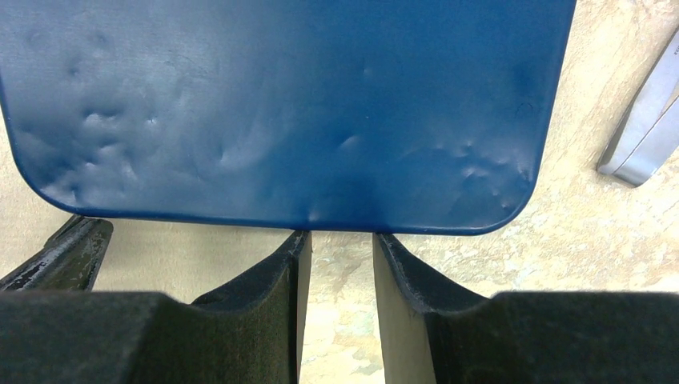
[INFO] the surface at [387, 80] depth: 112 mm
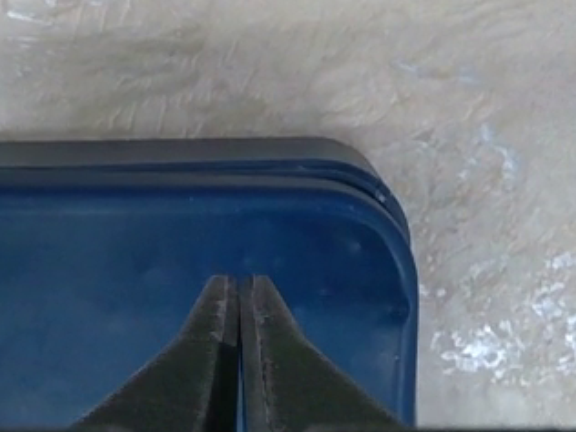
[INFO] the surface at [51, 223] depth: 176 mm
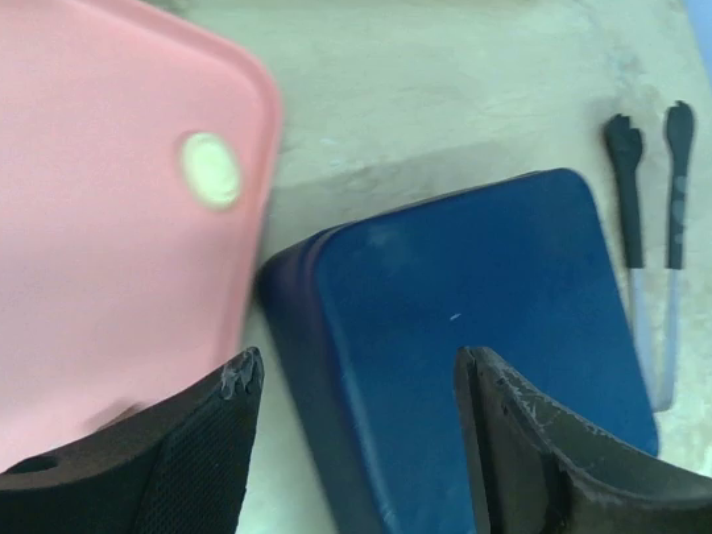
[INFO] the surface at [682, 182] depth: 398 mm
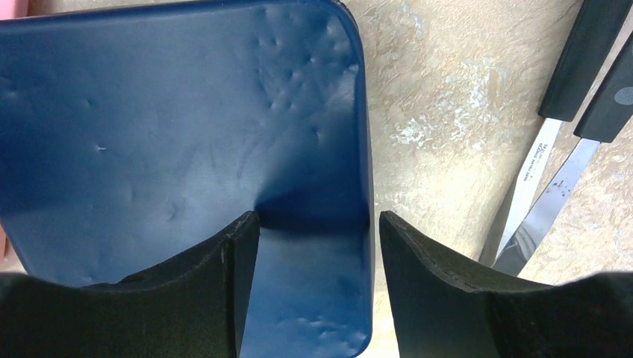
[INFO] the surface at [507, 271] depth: 207 mm
